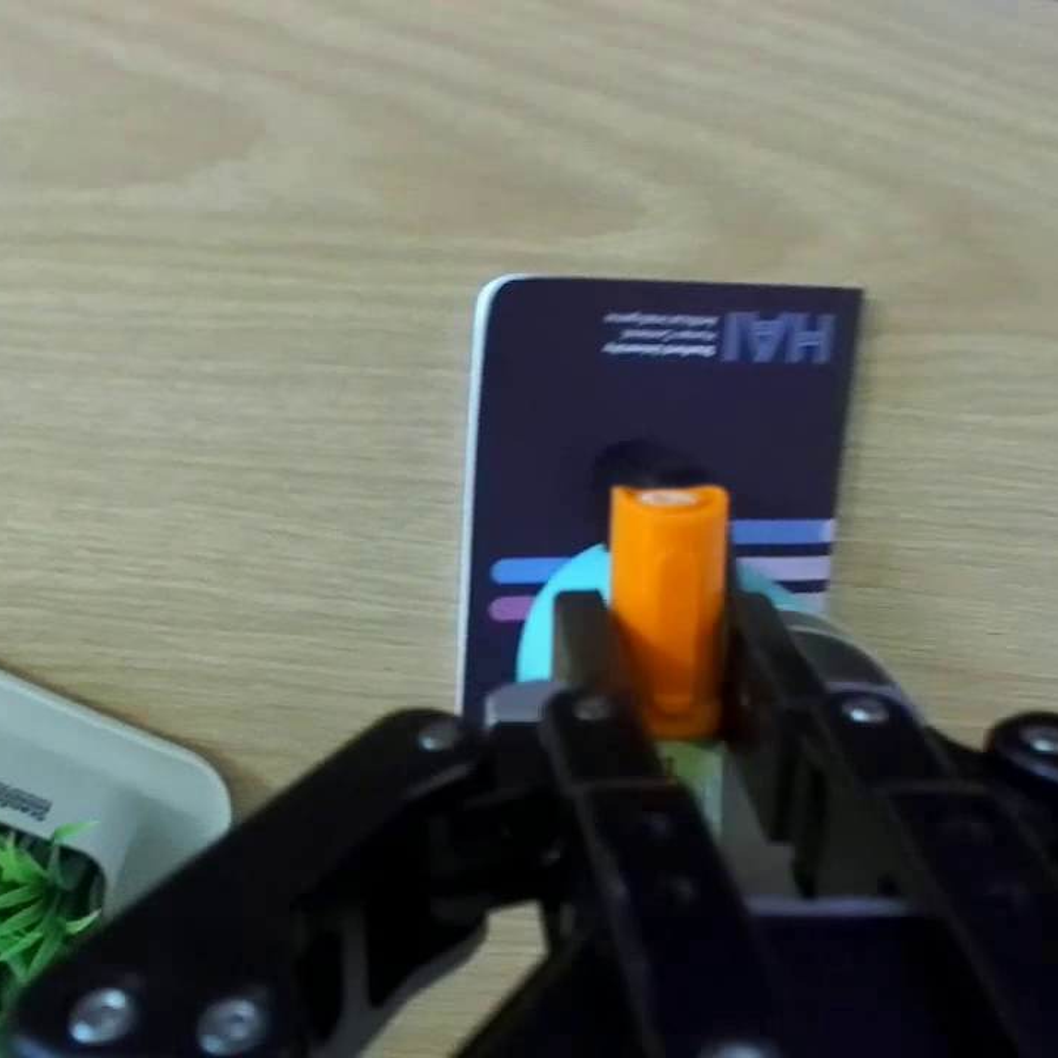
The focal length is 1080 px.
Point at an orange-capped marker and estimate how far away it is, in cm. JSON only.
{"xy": [663, 519], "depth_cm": 15.6}
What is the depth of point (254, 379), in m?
0.352
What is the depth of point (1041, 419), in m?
0.405
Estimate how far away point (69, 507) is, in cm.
35.3
